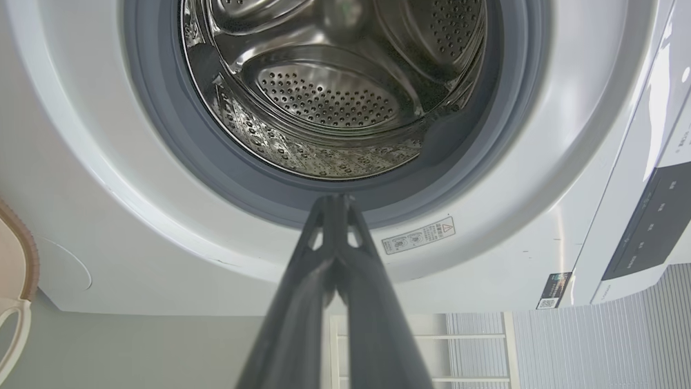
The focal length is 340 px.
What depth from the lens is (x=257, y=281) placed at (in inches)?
16.43

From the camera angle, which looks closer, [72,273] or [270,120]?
[72,273]

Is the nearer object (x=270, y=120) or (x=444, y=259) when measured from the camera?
(x=444, y=259)

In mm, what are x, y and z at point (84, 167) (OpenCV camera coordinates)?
(-261, -27, 331)

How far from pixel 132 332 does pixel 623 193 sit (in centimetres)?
83.1

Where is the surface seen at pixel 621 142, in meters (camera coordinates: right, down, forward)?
(0.237, -0.045, 0.289)

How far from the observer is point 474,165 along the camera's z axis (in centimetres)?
32.8

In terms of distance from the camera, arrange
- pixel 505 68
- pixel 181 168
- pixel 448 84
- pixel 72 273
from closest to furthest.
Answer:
pixel 505 68
pixel 181 168
pixel 72 273
pixel 448 84

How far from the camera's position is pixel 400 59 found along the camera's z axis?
2.105 feet

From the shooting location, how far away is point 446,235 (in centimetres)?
38.4

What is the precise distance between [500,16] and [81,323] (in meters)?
0.735

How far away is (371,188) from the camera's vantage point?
0.394 meters

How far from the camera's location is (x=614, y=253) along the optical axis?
368 millimetres

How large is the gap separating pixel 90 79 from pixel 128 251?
8.05 inches

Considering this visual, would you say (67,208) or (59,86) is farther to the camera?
(67,208)

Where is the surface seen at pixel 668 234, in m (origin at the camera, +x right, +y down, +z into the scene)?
(0.352, 0.044, 0.363)

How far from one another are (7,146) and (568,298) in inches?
25.07

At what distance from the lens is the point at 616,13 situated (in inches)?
9.55

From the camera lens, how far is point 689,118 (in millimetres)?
278

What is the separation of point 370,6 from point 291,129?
0.284 m

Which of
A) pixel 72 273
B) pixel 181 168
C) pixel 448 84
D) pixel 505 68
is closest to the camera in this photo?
pixel 505 68

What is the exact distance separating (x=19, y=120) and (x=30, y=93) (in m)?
0.037

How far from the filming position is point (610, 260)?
14.80 inches
